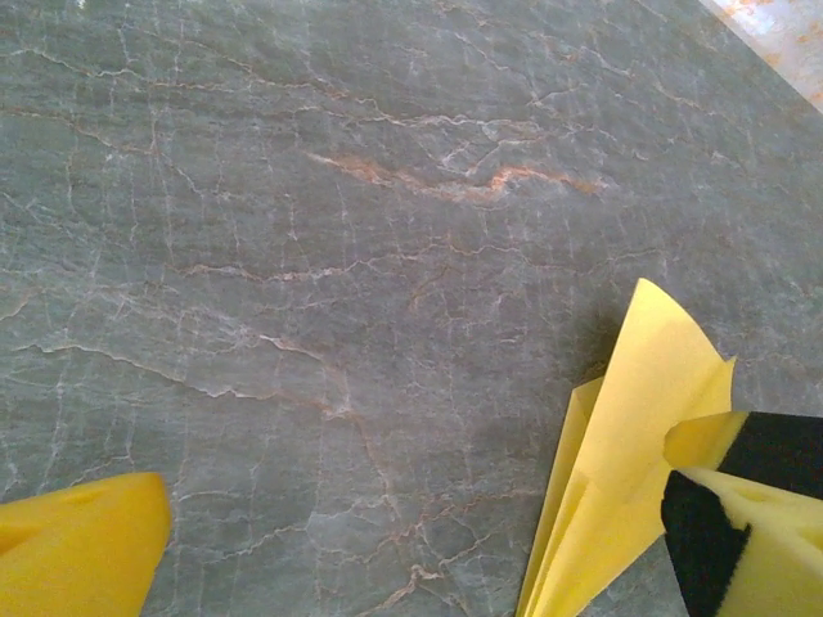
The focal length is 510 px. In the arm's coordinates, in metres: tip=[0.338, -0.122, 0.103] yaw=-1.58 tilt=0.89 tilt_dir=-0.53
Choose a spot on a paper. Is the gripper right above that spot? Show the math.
Paper: pixel (666, 378)
Going straight down, the gripper lands at: (272, 481)
Error right in the picture ≈ 0.200 m
Error up in the picture ≈ 0.047 m
Picture right, in the arm's axes = (cos(yaw), sin(yaw)) = (cos(-1.58), sin(-1.58)) = (-0.009, -1.000)
Picture up, in the arm's axes = (-sin(yaw), cos(yaw)) = (1.000, -0.009)
Move = error right × picture right + error up × picture up = 0.200 × (-0.009, -1.000) + 0.047 × (1.000, -0.009) = (0.045, -0.200) m
Target = tip + move = (0.338, -0.122) + (0.045, -0.200) = (0.383, -0.322) m
Length of the move = √(0.045² + (-0.200)²) = 0.205 m
Lined up (within 0.02 m)? 0.205 ≥ 0.02, so no
